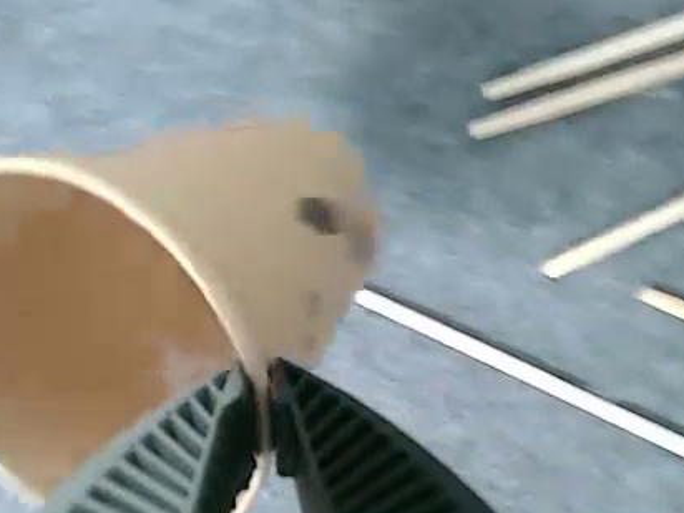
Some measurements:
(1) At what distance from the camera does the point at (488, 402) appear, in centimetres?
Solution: Approximately 25.2 centimetres.
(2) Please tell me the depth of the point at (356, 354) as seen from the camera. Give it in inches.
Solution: 10.5 inches or so.
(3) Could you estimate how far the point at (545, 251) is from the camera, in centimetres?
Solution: 24.2 centimetres.
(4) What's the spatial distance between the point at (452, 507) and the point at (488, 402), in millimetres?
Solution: roughly 165 millimetres
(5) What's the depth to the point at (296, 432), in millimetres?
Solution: Looks like 112 millimetres.
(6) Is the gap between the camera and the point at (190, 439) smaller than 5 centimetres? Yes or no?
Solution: No.
